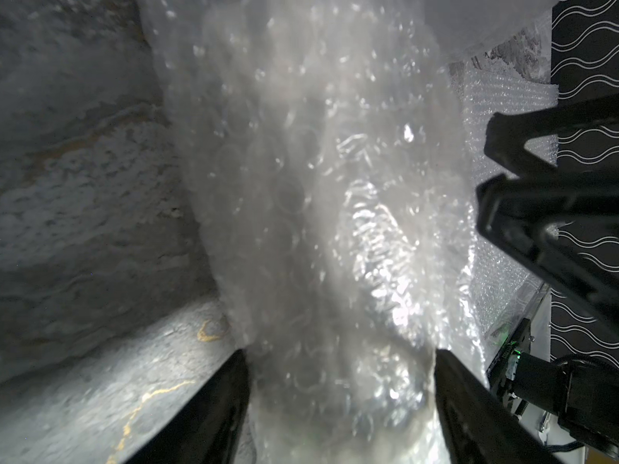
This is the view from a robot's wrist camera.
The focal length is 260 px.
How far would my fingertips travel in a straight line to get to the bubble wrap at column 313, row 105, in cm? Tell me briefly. 8.5 centimetres away.
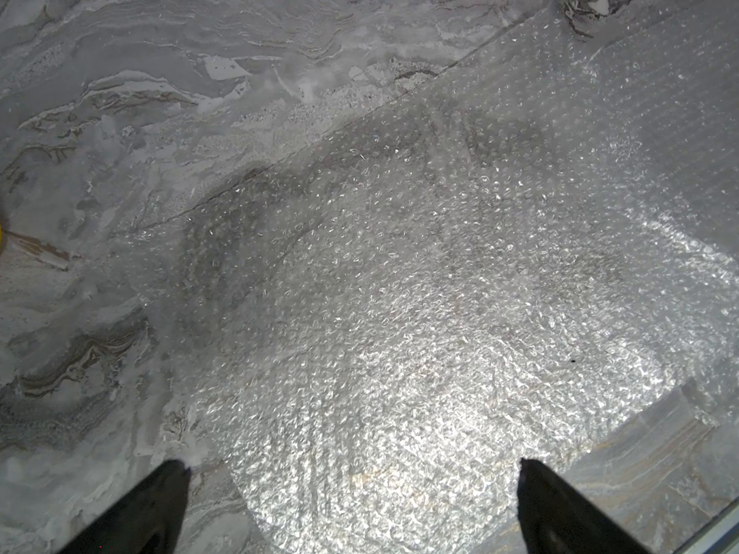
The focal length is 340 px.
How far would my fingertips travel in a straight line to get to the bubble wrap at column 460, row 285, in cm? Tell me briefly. 20.3 centimetres away.
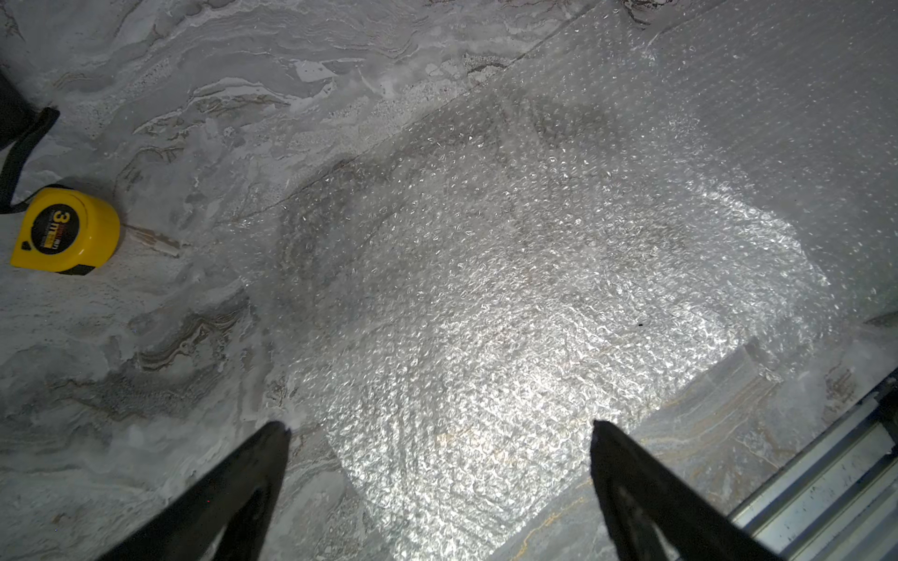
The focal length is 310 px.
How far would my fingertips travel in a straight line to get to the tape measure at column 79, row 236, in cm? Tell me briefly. 30.4 centimetres away.
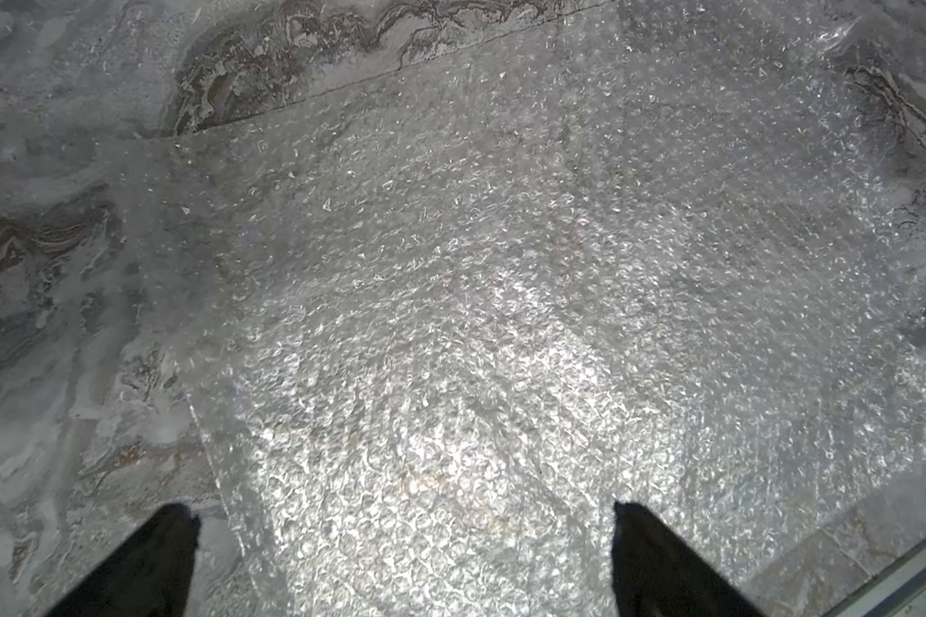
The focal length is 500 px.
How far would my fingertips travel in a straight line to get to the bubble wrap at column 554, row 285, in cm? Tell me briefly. 18.6 centimetres away.
